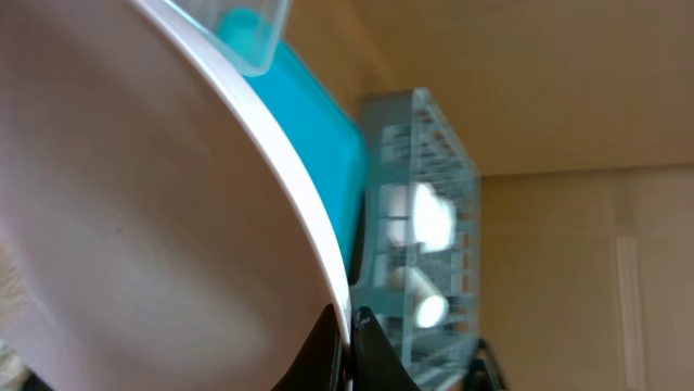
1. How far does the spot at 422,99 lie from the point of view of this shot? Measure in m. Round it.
0.59
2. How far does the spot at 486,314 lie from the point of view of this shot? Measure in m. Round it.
1.03
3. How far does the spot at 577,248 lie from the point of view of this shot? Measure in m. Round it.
0.98
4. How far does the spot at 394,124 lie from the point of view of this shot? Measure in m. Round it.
0.56
